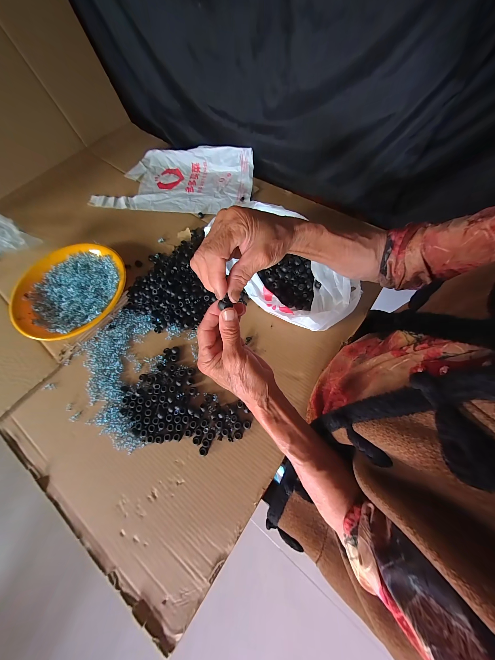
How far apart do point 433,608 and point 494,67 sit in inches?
24.12

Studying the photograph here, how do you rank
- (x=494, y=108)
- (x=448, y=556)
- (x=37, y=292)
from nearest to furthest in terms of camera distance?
(x=448, y=556) < (x=494, y=108) < (x=37, y=292)

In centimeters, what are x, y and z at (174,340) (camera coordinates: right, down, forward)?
(-15.7, 2.2, 44.9)

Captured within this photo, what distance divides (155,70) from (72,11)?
25.8cm

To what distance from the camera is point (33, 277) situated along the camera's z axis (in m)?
0.489

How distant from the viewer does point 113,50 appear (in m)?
0.618

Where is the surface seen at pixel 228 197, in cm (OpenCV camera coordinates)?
(-5.5, -37.8, 60.1)

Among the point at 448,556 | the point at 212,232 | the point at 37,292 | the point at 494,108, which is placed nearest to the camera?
the point at 448,556

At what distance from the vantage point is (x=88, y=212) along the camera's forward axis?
0.610m

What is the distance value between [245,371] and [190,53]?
79.8 cm

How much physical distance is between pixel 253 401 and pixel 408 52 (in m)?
0.586

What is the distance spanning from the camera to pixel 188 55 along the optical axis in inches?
20.62

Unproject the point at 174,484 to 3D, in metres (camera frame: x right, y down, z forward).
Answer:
(-0.122, 0.257, 0.350)

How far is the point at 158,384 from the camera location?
0.397 meters

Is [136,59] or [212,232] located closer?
[212,232]

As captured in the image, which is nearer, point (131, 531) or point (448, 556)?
point (448, 556)

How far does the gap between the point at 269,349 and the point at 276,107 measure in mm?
565

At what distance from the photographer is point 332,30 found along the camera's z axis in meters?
0.371

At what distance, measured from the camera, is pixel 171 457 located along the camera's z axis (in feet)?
1.197

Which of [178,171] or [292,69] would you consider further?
[178,171]

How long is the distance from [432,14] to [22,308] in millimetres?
865

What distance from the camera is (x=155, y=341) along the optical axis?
450mm

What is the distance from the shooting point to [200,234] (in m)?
0.548
